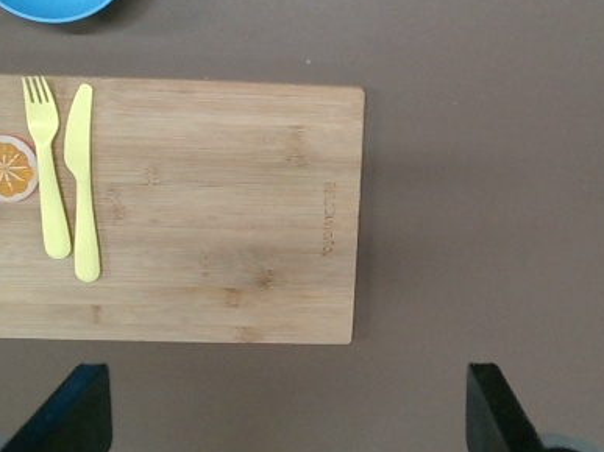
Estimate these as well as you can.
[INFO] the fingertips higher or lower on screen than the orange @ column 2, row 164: lower
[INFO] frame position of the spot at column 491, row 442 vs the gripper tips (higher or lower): lower
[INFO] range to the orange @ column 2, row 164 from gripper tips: 43.2 centimeters
